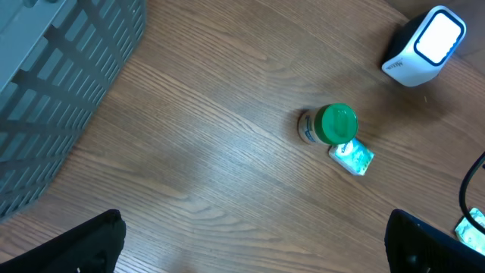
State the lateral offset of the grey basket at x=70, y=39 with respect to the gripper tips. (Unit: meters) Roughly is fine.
Roughly 0.14m to the left.
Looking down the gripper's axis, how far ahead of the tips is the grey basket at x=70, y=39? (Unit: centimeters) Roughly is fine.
Something like 13cm.
